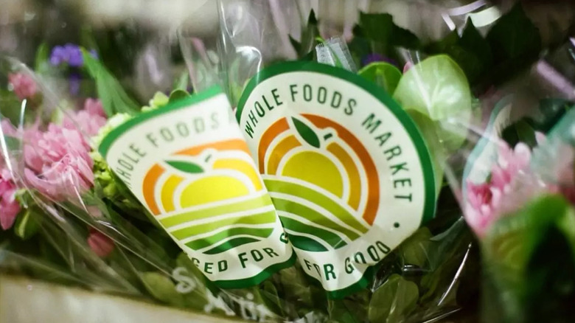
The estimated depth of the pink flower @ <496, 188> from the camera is 36.4 centimeters.
